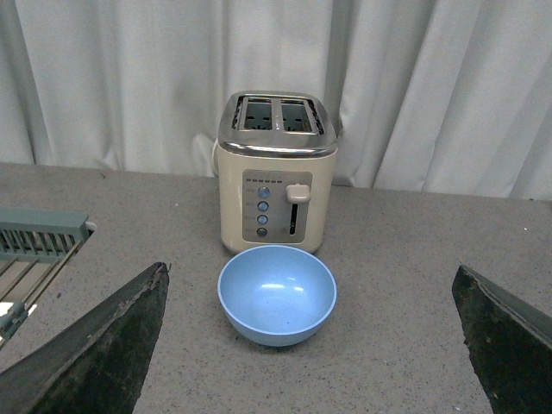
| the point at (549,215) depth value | 665 mm |
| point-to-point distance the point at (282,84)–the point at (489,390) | 580 mm |
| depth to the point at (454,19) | 518 mm |
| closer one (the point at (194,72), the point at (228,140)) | the point at (228,140) |
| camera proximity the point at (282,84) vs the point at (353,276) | the point at (353,276) |
